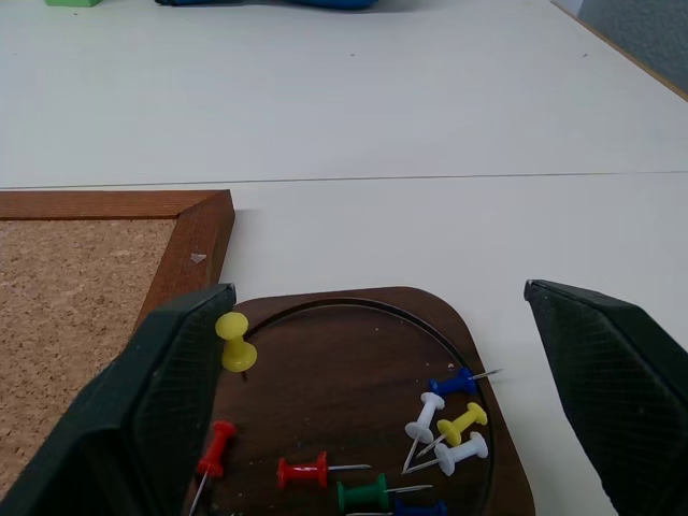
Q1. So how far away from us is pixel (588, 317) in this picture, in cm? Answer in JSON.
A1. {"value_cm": 7.7}

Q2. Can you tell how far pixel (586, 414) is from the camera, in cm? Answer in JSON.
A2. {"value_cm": 7.7}

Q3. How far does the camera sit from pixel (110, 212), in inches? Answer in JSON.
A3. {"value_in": 7.0}

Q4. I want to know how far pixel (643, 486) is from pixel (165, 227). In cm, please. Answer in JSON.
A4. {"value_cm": 17.0}

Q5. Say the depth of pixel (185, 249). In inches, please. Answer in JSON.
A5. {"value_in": 6.4}

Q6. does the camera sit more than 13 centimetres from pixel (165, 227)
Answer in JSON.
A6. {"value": true}

